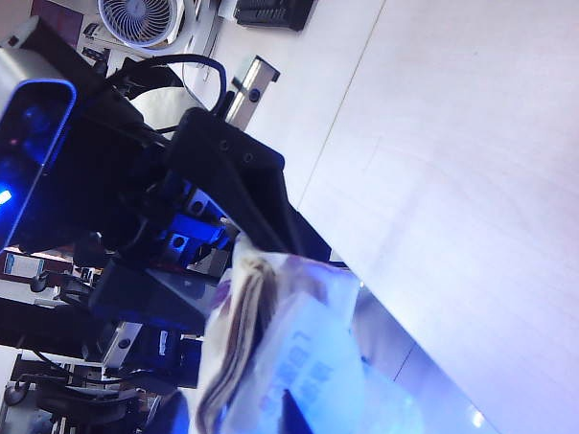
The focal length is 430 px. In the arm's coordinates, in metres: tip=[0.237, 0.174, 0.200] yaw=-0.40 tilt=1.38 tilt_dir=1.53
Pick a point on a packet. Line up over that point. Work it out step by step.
Packet: pixel (320, 363)
Spot straight below the gripper: (276, 404)
Offset right in the image ≈ 0.003 m
Offset up in the image ≈ 0.010 m
Image right, in the arm's axes = (cos(yaw), sin(yaw)) = (cos(-0.40), sin(-0.40)) = (0.921, -0.389)
Image up, in the arm's axes = (-sin(yaw), cos(yaw)) = (0.389, 0.921)
Move = offset right × image right + offset up × image up = 0.003 × (0.921, -0.389) + 0.010 × (0.389, 0.921) = (0.007, 0.008) m
Goal = tip + move = (0.237, 0.174) + (0.007, 0.008) = (0.244, 0.182) m
Distance to move = √(0.007² + 0.008²) = 0.011 m
Lined up before the move (within 0.02 m)? 0.011 < 0.02, so yes
